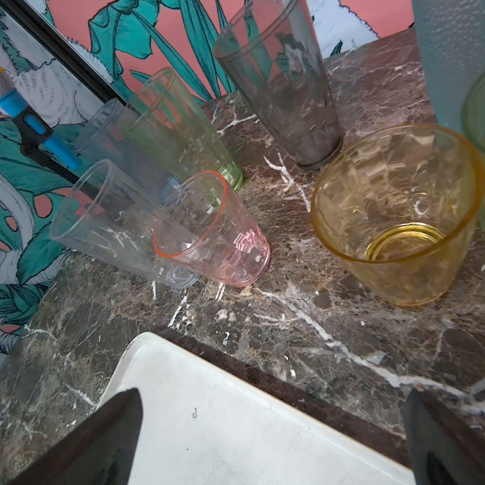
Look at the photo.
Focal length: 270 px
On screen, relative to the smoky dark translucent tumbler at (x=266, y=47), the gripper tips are lower.
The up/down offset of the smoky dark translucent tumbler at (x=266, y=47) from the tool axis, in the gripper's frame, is 12 cm up.
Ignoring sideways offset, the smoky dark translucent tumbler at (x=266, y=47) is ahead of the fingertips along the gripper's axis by 19 cm.
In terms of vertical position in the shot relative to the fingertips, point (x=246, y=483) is further down.
